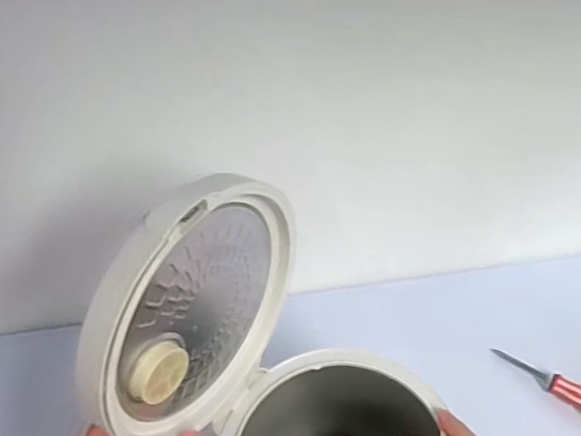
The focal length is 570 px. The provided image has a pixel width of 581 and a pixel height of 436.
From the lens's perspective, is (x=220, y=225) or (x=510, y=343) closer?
(x=220, y=225)

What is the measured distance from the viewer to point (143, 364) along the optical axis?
0.370 meters

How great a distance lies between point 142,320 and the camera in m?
0.360

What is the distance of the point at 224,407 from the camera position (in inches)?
19.21

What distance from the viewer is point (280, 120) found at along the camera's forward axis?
34.94 inches

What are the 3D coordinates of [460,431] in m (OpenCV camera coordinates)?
(0.143, 0.180, 0.468)

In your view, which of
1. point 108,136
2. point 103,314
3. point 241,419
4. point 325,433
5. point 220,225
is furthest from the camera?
point 108,136

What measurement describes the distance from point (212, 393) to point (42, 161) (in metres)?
0.414

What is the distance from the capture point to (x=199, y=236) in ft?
1.264

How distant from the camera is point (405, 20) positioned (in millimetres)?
853

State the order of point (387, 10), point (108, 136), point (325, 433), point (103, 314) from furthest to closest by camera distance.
1. point (387, 10)
2. point (108, 136)
3. point (325, 433)
4. point (103, 314)

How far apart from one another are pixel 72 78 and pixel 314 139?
35.9 centimetres

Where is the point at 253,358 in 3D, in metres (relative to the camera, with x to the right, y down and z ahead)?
(-0.032, 0.123, 0.497)

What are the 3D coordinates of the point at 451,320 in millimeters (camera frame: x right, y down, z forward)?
(251, 160, 868)

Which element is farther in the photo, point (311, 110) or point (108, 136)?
point (311, 110)

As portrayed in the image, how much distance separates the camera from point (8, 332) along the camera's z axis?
76.3 centimetres

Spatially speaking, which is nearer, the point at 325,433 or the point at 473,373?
the point at 325,433

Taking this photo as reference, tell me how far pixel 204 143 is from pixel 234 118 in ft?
0.194

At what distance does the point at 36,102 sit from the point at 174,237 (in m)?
0.462

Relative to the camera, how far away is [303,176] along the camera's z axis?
0.905 meters

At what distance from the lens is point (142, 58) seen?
2.557 ft

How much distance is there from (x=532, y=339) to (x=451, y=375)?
13.2 centimetres

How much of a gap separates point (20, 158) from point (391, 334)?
57.7 cm
